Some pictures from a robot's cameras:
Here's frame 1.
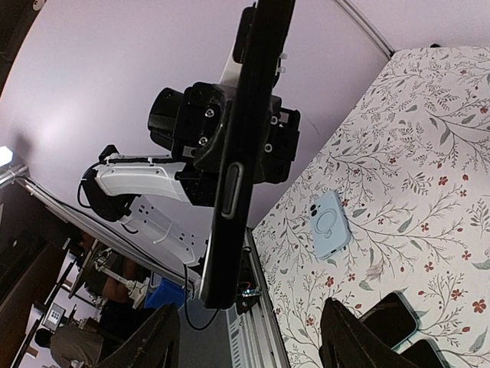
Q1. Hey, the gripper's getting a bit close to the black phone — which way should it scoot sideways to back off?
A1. left

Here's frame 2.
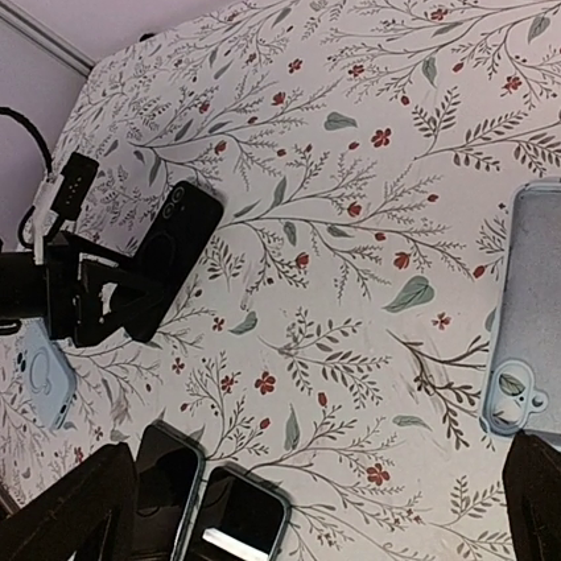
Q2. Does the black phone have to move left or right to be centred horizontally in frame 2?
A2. right

